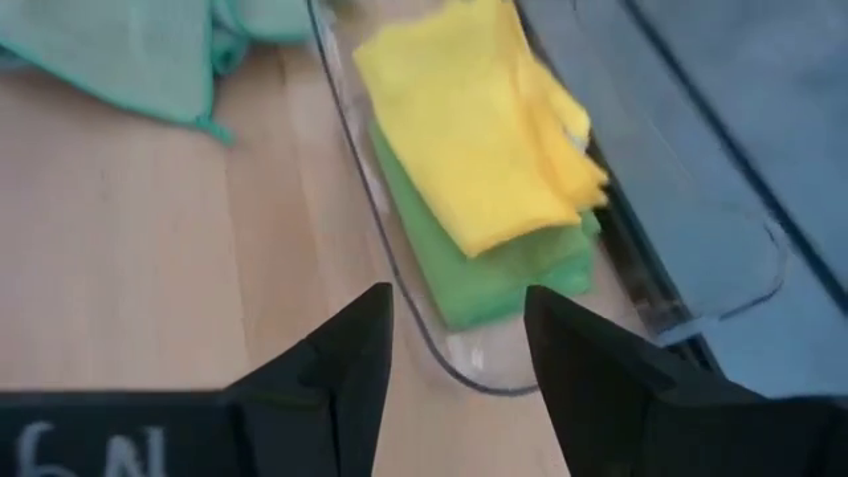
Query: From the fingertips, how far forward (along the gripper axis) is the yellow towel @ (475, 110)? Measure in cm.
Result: 17.4 centimetres
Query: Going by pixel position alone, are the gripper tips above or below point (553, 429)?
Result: Above
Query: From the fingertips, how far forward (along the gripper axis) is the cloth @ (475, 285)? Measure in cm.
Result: 12.0 centimetres
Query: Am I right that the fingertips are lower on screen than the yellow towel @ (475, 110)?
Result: Yes
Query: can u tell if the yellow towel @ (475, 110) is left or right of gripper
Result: Right
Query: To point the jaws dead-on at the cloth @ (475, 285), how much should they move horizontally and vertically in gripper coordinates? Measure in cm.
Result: Right 1.8 centimetres, down 5.4 centimetres
